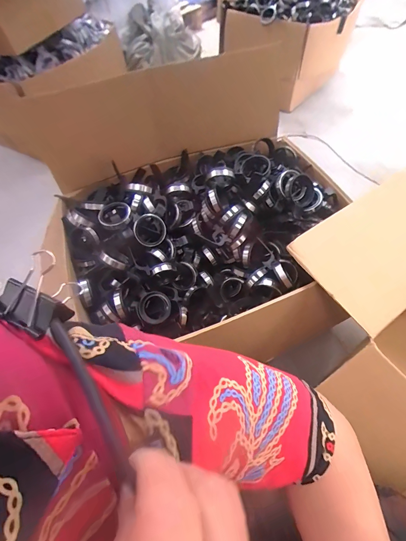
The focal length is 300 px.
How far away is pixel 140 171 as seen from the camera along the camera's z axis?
80.3 cm

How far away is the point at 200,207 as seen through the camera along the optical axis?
2.397 ft

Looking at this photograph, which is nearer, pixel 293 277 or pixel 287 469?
pixel 287 469

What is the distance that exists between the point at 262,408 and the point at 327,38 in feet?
5.869

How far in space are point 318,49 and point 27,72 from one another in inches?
50.93

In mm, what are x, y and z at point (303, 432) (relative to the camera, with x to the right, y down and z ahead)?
(74, 120, 220)

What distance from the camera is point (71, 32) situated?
114.3 centimetres

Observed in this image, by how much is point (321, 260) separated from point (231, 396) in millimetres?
475

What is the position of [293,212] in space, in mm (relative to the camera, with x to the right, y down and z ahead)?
(209, -134, 685)

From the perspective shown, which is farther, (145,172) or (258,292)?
(145,172)

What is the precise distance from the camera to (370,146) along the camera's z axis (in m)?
1.498

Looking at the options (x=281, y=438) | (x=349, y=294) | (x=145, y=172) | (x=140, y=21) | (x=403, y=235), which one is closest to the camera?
(x=281, y=438)

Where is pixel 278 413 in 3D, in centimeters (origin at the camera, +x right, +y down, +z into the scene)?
(5.3, 10.0, 20.7)

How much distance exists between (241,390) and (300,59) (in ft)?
5.549

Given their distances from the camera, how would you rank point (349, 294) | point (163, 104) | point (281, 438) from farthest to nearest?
point (163, 104), point (349, 294), point (281, 438)

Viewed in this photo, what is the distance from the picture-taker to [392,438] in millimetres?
478

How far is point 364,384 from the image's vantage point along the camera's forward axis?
0.502 metres

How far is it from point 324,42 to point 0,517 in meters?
1.881

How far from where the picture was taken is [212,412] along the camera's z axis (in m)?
0.172

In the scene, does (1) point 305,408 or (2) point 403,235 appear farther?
(2) point 403,235

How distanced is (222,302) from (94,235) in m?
0.338

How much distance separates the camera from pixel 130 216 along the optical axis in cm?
66.1

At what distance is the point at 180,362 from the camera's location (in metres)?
0.160
